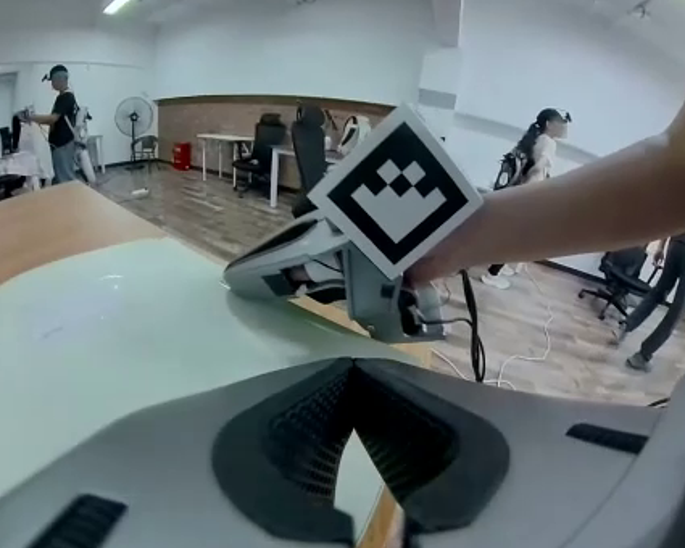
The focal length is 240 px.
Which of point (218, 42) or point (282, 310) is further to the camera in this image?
point (218, 42)

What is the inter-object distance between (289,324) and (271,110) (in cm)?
405.3

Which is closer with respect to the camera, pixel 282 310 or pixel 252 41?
pixel 282 310

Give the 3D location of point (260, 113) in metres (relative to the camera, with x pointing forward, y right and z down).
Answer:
(3.268, -1.352, -2.515)

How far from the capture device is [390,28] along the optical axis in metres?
2.002

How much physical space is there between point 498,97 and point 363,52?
5.730 ft

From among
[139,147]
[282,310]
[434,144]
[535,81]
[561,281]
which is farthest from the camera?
[139,147]

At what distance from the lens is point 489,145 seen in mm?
2294

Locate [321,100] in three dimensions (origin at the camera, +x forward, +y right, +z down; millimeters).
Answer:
(2818, -316, -2362)

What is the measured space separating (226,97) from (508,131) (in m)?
4.403

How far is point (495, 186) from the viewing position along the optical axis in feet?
6.290

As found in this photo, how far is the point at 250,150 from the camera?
11.360 ft

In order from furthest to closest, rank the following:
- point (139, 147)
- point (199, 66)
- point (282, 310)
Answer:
point (139, 147) > point (199, 66) > point (282, 310)

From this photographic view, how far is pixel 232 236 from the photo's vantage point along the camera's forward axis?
2.214m

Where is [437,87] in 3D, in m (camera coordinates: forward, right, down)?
(2.049, 1.027, -2.001)

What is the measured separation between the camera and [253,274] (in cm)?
17.7

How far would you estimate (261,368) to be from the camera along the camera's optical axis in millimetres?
161

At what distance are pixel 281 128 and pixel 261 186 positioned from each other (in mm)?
1000

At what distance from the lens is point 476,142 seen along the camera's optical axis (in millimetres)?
2339

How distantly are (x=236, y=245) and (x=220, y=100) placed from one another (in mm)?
3350

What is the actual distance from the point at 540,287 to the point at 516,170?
4.414 ft

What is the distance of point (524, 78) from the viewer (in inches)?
67.80

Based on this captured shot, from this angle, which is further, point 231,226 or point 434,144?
point 231,226
